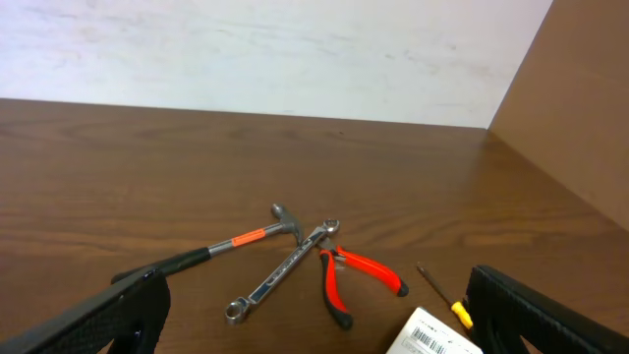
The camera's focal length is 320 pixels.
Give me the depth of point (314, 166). about 47.4 cm
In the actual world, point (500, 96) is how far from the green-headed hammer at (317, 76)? not found
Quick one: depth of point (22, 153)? about 40.3 cm
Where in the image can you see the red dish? red dish not visible
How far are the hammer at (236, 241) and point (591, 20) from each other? about 63.0 cm
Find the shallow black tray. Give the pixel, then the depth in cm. not in view
